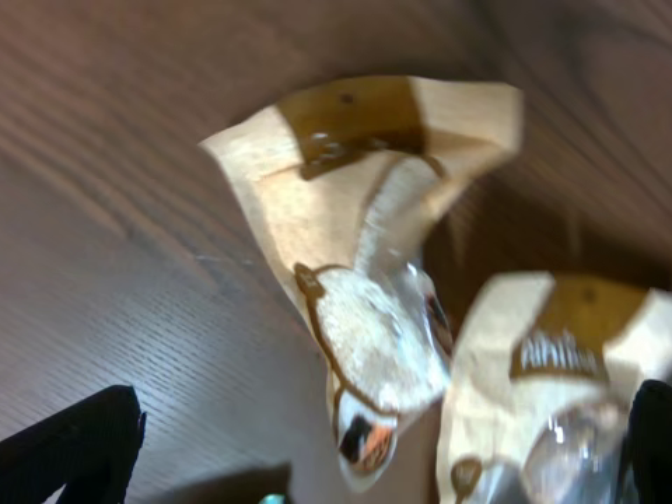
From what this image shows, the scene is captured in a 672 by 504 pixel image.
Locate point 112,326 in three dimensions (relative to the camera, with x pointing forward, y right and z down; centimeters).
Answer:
(26.6, -12.8, 4.3)

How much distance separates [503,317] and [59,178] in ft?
0.818

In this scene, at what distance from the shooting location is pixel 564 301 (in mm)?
228

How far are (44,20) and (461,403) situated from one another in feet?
0.988

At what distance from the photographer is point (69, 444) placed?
3.05 inches

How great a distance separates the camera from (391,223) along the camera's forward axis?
222mm

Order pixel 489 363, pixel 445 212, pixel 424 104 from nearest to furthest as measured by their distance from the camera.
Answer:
pixel 424 104 < pixel 489 363 < pixel 445 212

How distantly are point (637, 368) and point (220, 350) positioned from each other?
244 mm

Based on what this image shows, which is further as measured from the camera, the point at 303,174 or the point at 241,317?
the point at 241,317

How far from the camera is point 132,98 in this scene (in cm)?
25.8

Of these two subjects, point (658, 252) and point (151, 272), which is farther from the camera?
point (658, 252)

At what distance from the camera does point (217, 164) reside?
0.264 m

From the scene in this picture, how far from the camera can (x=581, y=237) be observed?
0.287 meters

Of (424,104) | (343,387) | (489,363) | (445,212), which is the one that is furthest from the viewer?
(445,212)

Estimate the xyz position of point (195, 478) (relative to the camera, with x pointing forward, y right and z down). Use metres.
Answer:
(0.277, -0.085, 0.137)

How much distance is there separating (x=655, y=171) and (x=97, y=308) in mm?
358

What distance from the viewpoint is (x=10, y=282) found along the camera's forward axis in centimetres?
26.0

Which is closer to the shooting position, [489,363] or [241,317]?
[489,363]

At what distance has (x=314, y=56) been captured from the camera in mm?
264

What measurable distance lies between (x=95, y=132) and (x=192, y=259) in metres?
0.088

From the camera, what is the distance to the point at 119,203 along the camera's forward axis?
0.858ft

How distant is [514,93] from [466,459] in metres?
0.185

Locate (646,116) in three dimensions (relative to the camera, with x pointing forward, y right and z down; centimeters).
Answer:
(28.4, 20.2, -8.8)
